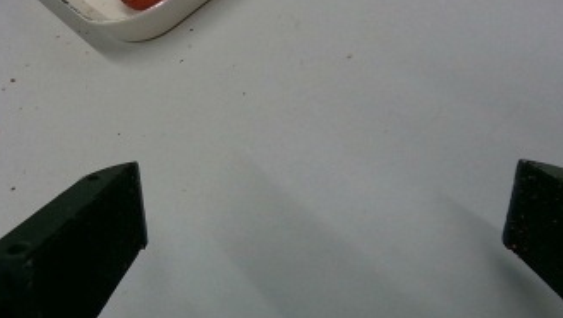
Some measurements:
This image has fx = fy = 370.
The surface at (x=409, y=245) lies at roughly 10.8 cm from the camera.
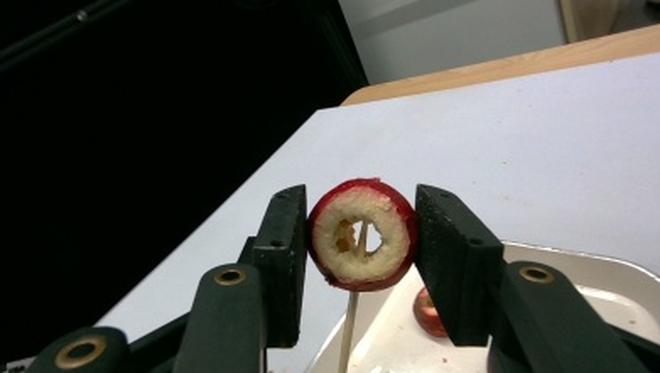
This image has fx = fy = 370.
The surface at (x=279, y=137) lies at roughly 138.1 cm from the camera.
